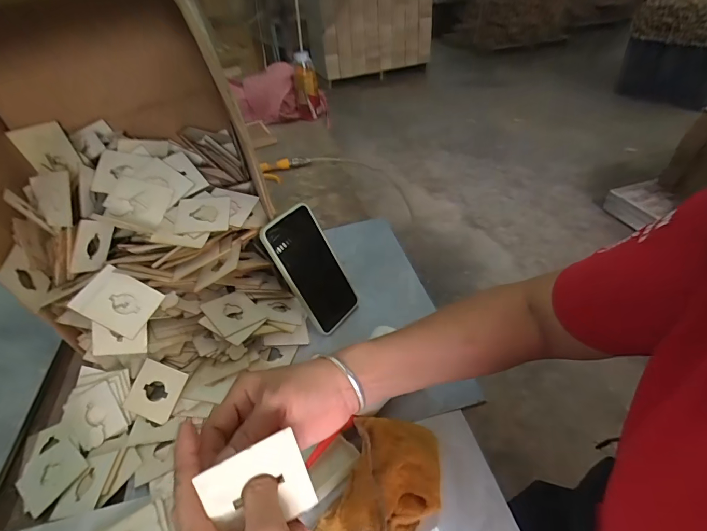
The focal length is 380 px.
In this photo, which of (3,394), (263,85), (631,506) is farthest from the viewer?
(263,85)

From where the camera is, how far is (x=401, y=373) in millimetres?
319

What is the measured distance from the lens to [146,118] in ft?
1.843

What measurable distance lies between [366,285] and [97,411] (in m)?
0.382

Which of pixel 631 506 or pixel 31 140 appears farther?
pixel 31 140

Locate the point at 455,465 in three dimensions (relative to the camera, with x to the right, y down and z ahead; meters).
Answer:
(0.103, 0.202, 0.381)

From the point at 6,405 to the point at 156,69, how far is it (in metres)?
0.480

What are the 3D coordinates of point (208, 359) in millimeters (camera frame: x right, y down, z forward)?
(-181, 117, 471)

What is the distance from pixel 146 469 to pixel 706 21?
276.9 cm

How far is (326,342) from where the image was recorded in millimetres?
513

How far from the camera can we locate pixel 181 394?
457mm

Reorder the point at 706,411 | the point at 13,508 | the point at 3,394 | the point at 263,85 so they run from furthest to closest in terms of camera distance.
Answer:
the point at 263,85
the point at 3,394
the point at 13,508
the point at 706,411

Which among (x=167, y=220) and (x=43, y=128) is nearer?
(x=167, y=220)

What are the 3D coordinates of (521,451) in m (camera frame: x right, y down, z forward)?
(0.451, 0.498, 1.010)

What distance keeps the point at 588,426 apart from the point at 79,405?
3.761ft

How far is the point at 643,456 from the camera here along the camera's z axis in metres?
0.233

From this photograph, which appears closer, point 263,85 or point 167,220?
point 167,220

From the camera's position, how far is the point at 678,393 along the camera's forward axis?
0.717 ft

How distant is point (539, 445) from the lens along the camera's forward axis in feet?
3.324

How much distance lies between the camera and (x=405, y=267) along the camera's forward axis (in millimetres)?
601

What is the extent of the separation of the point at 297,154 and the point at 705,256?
41.74 inches

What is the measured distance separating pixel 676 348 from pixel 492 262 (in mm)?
1429

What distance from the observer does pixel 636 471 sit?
236 millimetres
